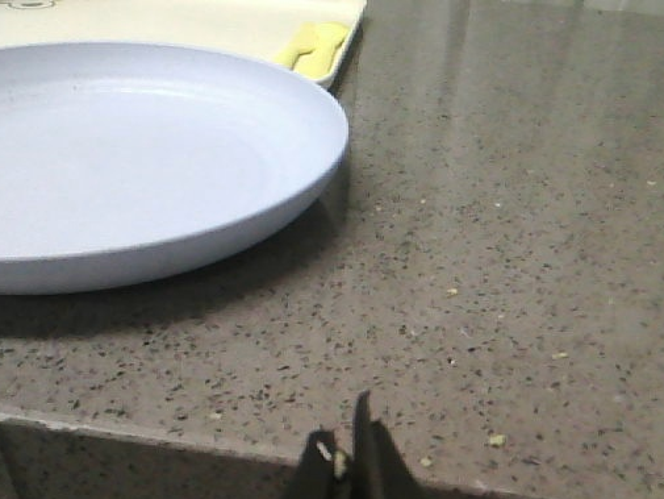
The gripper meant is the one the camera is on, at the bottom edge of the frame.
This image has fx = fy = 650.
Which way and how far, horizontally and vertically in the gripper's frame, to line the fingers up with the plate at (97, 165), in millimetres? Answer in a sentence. The gripper should go 115 millimetres to the left and 24 millimetres up.
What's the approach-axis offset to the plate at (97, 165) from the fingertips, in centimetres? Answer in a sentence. Depth-wise, along the approach, the plate at (97, 165) lies in front of the fingers by 20.5 centimetres.
